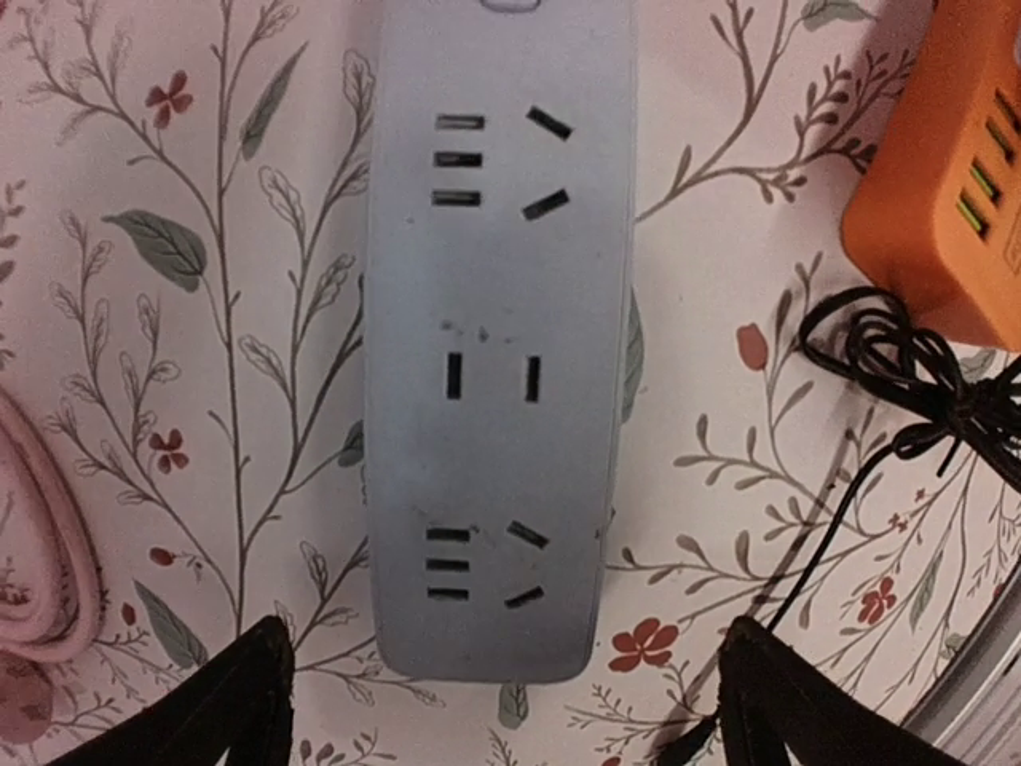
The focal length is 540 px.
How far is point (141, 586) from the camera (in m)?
0.13
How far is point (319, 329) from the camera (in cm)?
11.4
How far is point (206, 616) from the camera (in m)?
0.13
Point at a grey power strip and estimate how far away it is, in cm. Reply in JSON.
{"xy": [501, 206], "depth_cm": 8.3}
